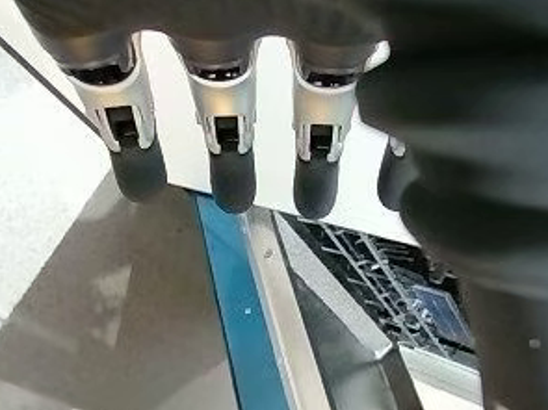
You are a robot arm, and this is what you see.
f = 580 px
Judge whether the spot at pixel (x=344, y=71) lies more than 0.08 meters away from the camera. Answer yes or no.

yes

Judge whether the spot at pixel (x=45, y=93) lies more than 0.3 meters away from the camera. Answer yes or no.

yes

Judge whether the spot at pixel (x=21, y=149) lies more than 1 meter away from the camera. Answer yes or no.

no

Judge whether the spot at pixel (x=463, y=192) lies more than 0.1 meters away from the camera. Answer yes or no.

no

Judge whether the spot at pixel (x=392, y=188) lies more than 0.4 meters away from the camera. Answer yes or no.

no

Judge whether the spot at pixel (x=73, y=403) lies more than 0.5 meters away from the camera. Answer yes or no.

yes

